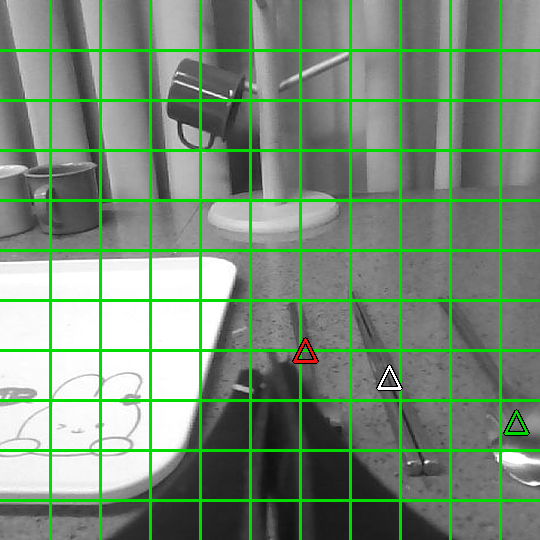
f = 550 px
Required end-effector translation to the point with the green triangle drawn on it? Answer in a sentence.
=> To bring the fingertips to the point with the green triangle drawn on it, the gripper must move 119mm right, 96mm down and 125mm forward.
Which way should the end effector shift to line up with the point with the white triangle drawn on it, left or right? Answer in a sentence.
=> To center on the point with the white triangle drawn on it, the arm must translate right.
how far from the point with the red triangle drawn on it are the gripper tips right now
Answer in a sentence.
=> Distance from the claw tips to the point with the red triangle drawn on it is estimated at 229mm.
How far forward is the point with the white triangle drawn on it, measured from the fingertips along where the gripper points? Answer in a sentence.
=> Depth-wise, along the approach, the point with the white triangle drawn on it lies in front of the fingers by 167mm.
